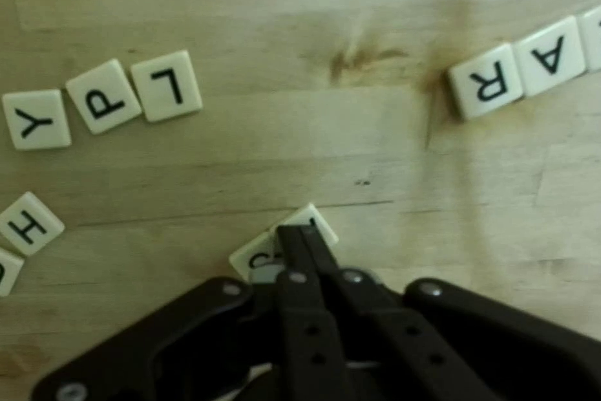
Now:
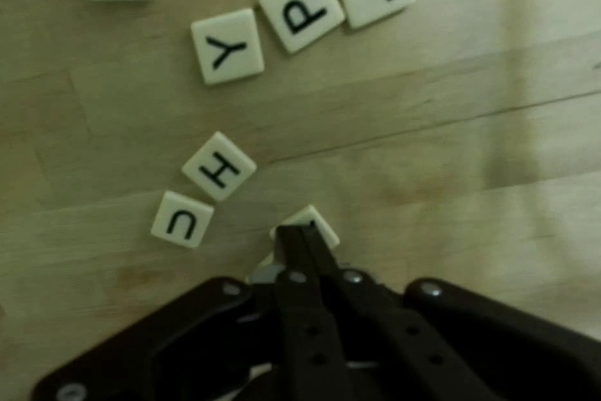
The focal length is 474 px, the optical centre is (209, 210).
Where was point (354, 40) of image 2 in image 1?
[152, 131]
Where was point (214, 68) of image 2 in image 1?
[23, 136]
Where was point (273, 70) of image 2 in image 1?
[80, 146]
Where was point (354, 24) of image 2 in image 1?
[150, 118]
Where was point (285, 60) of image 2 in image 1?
[90, 139]
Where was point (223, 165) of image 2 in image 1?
[31, 223]
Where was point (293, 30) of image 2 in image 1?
[95, 115]
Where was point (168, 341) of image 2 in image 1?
on the gripper
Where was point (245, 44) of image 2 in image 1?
[52, 121]
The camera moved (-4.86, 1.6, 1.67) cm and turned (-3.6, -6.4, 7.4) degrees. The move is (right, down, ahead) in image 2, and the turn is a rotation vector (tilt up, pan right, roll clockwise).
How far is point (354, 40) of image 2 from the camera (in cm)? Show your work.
Match in image 1: (152, 131)
Lens distortion: small
With the camera's turn undone = (152, 131) rotated by (3.6, 6.4, -7.4) degrees = (193, 106)
Disparity in x = 193 − 354 = -161 px
Pixels from centre = 193 − 209 = -16 px
Depth = (focal length × move right − pixels from centre × move ahead) / disparity = (474 × (-4.86) − (-16) × 1.67) / (-161) = (-2303.64 − (-26.72)) / (-161) = -2276.92 / (-161) = 14.1 cm
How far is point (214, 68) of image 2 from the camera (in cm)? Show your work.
Match in image 1: (23, 136)
Lens distortion: small
With the camera's turn undone = (23, 136) rotated by (3.6, 6.4, -7.4) degrees = (71, 129)
Disparity in x = 71 − 214 = -143 px
Pixels from centre = 71 − 209 = -138 px
Depth = (focal length × move right − pixels from centre × move ahead) / disparity = (474 × (-4.86) − (-138) × 1.67) / (-143) = (-2303.64 − (-230.46)) / (-143) = -2073.18 / (-143) = 14.5 cm
